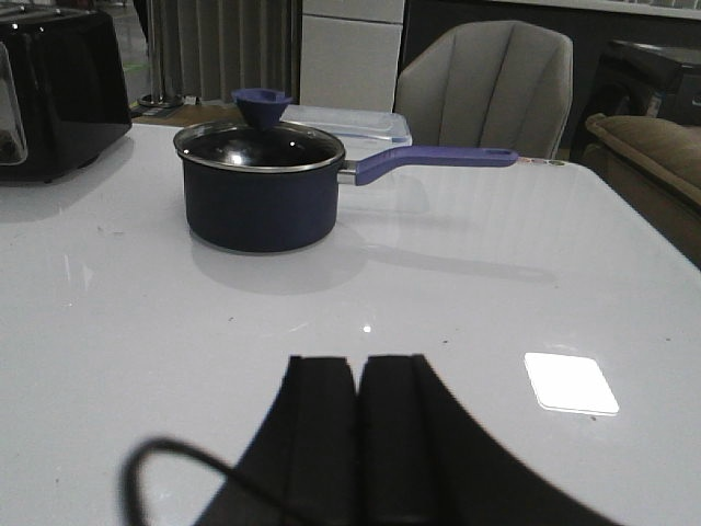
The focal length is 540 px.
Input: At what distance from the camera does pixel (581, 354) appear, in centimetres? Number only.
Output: 43.4
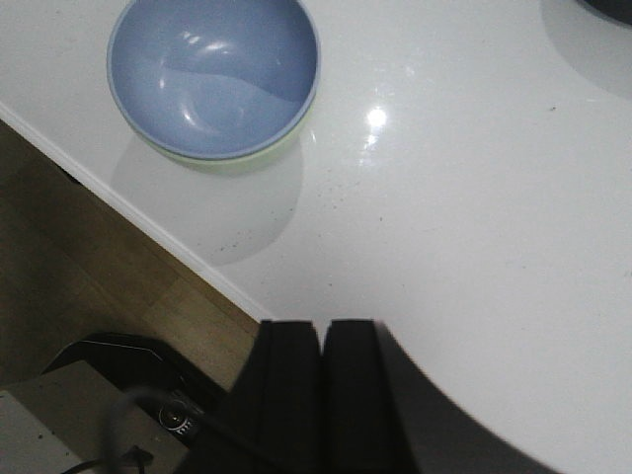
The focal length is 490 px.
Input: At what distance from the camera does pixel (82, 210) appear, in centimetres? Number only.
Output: 119.2
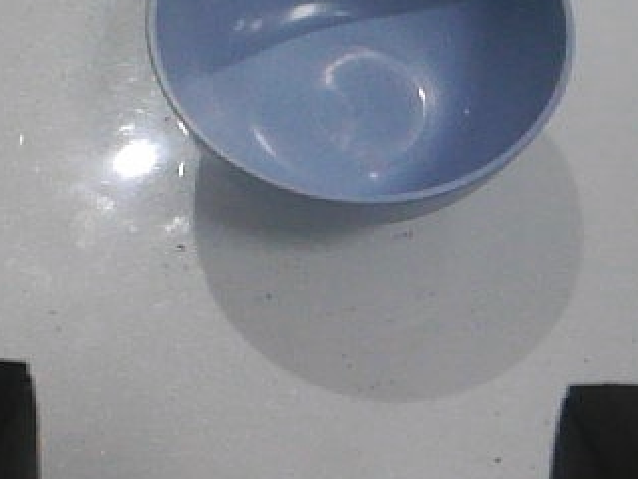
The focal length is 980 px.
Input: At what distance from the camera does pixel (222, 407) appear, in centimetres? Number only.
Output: 31.2
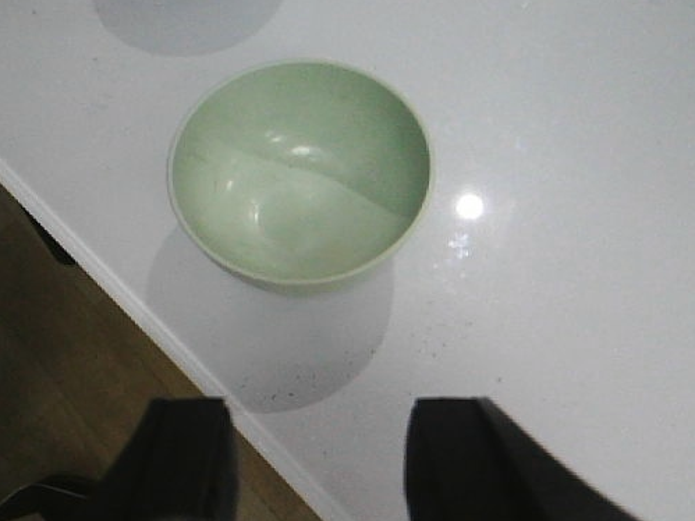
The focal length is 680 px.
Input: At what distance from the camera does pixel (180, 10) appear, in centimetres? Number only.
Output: 46.5
